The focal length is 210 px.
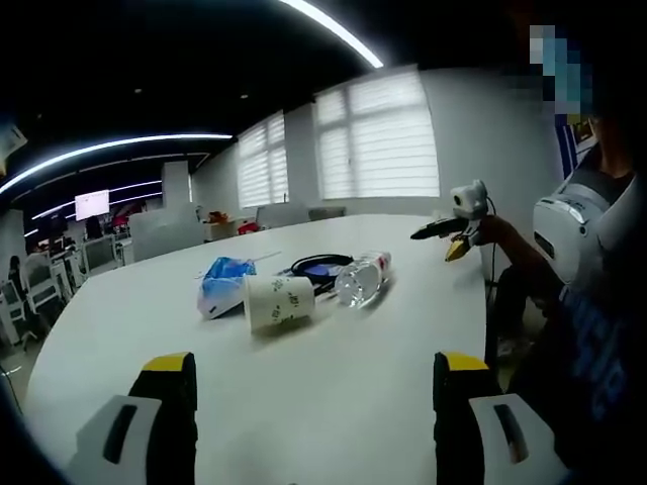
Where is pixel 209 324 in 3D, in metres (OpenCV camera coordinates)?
(-0.163, 0.098, 0.270)

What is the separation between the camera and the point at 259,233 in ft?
3.832

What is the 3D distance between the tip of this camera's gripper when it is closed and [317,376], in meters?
0.081

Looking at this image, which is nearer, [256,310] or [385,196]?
[256,310]

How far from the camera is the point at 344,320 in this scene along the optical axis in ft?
0.896

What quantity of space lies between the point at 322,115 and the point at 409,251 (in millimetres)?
2903

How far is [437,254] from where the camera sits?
0.532 m

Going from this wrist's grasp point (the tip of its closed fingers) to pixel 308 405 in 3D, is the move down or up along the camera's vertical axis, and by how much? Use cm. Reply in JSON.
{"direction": "down", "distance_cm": 7.0}

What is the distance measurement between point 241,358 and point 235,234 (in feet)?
10.597

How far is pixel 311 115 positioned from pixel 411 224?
103.30 inches

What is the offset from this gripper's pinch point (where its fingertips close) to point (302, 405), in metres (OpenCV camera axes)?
(-0.013, 0.071, 0.020)

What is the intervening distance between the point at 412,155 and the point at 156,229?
247.7 cm

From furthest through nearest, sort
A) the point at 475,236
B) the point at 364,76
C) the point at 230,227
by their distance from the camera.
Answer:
the point at 230,227 → the point at 364,76 → the point at 475,236

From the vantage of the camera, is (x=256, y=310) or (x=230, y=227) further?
(x=230, y=227)

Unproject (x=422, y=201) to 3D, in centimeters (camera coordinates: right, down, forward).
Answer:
(110.0, -61.4, 213.8)

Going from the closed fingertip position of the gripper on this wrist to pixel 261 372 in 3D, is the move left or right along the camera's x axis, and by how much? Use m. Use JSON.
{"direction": "left", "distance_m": 0.058}

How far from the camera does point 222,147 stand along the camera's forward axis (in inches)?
172.32

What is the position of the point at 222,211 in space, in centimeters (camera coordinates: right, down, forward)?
(-247.1, -113.0, 485.6)

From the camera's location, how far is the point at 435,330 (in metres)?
0.223

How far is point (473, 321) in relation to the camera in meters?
0.222

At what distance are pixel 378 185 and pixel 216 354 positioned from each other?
2583 millimetres

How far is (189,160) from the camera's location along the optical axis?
4779 millimetres

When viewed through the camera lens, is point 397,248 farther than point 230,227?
No

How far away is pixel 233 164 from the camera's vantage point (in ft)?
13.924

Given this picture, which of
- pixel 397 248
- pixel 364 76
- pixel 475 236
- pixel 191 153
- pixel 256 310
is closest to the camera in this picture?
pixel 256 310

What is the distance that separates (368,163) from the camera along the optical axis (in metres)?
2.454

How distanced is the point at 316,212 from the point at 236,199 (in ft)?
8.806
